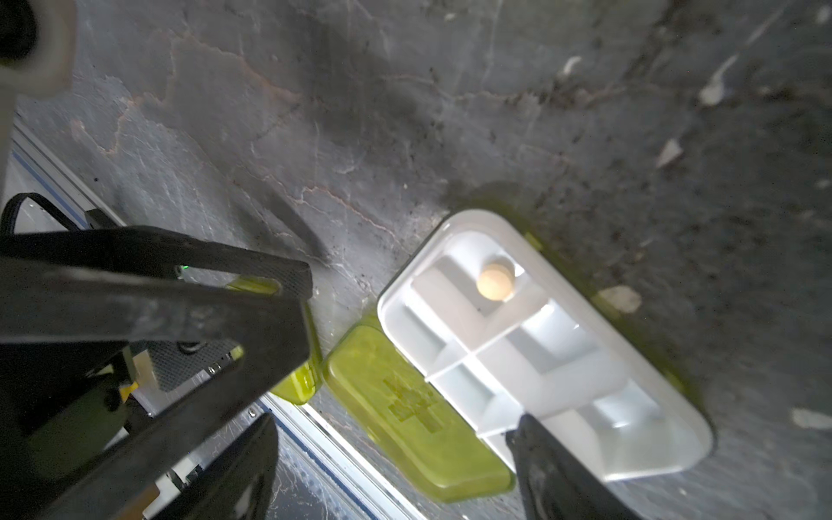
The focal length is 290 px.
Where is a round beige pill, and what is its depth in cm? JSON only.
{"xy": [495, 281], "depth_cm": 9.5}
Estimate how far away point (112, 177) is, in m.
0.24
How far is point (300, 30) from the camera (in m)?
0.10
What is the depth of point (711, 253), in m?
0.07
